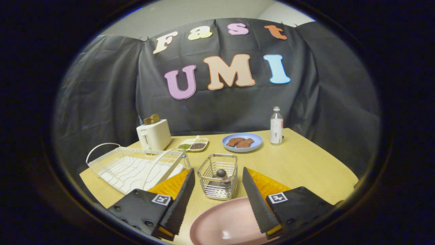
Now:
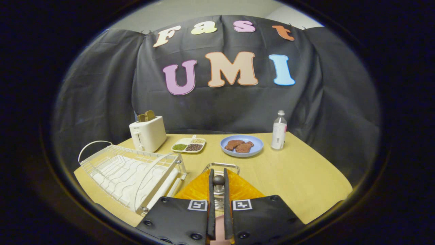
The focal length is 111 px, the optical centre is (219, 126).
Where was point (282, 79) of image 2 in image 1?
[278, 78]
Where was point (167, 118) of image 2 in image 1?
[171, 122]
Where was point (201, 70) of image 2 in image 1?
[200, 74]
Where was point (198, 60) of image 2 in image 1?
[197, 64]
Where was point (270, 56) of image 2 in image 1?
[264, 57]
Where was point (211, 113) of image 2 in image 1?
[213, 115]
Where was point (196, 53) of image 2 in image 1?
[195, 58]
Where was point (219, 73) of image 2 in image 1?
[217, 76]
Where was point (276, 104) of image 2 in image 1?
[274, 102]
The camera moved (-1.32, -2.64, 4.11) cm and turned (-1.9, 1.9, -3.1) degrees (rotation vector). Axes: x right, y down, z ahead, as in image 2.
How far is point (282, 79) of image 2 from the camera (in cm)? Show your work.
In image 1: (278, 78)
Lens distortion: too large to triangulate
Depth by eye ≈ 66.4 cm
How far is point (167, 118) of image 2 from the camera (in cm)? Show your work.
In image 1: (171, 122)
Lens distortion: small
With the camera's turn undone = (171, 122) rotated by (1.9, -1.9, 3.1) degrees = (167, 115)
Disparity in y = 115 - 118 = -3 px, too small to triangulate
Depth by eye ≈ 87.8 cm
